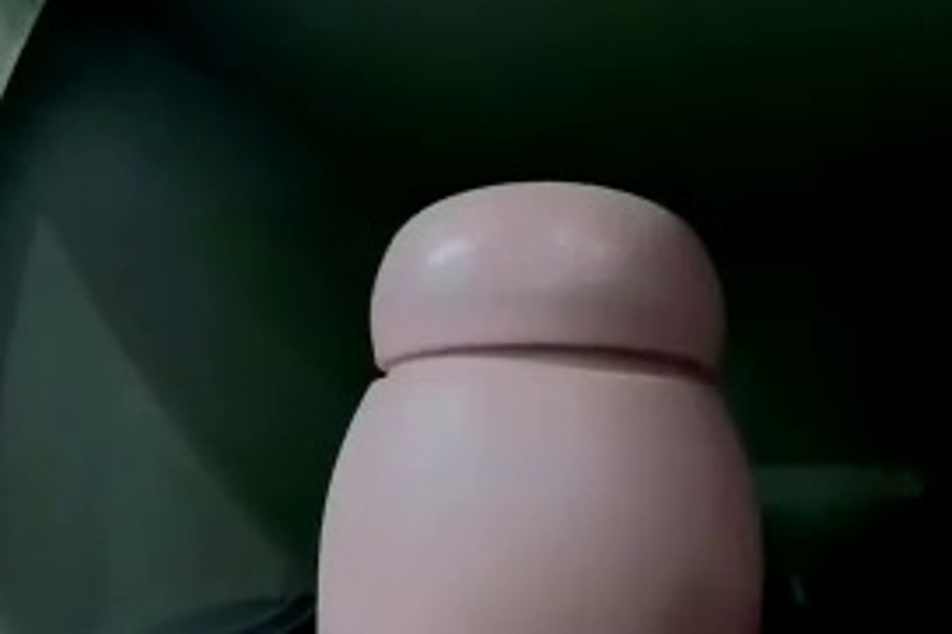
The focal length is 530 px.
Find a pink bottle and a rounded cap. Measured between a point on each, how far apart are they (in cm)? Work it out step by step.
Pink bottle: pixel (544, 513), depth: about 5.9 cm
Rounded cap: pixel (544, 264), depth: about 6.9 cm
Difference in the image plane: about 3.0 cm
Depth difference = 6.9 - 5.9 = 1.0 cm
Distance = sqrt(difference in the image plane^2 + depth difference^2) = sqrt(3.0^2 + 1.0^2) = 3.2 cm
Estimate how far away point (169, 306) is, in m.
0.165
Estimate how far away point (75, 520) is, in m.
0.127
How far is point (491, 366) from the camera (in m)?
0.067
